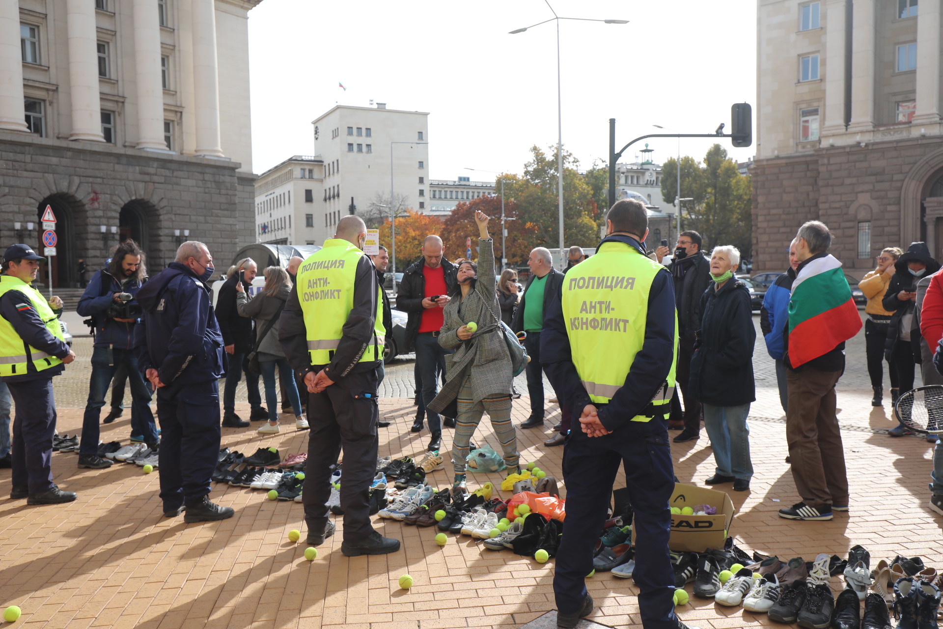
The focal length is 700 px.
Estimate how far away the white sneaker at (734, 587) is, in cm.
396.1
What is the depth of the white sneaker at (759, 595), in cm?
384.6
